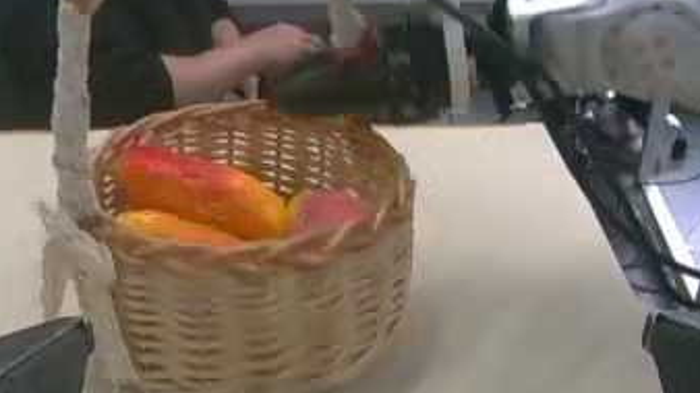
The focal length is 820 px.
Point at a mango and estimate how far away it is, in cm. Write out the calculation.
Pixel: (191, 187)
Edge pixels: (118, 169), (286, 216)
Span in the image = sqrt((286 - 118)^2 + (216 - 169)^2) = 174 px
Physical span: about 10.2 cm
Depth = focal length * physical span / span in the image = 820 * 10.2 / 174 = 48.1 cm
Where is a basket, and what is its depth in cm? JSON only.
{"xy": [261, 325], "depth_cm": 38.4}
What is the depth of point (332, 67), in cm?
44.3
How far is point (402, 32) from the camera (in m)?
0.428
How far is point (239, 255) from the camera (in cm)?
35.8
